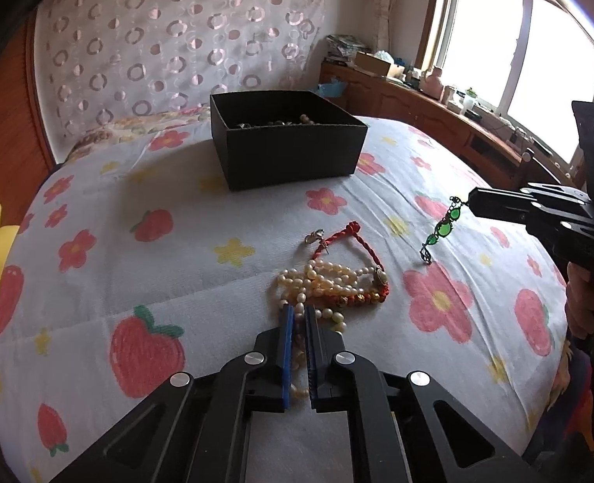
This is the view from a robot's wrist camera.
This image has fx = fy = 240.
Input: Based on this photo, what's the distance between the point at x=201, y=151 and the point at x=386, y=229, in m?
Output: 0.210 m.
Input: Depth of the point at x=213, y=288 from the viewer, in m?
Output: 0.135 m.
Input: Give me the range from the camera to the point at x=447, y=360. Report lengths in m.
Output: 0.116 m.
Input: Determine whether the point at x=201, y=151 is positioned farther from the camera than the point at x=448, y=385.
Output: Yes.
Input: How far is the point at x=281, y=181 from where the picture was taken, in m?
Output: 0.209 m.
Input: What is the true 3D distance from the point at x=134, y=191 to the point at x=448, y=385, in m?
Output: 0.293 m.
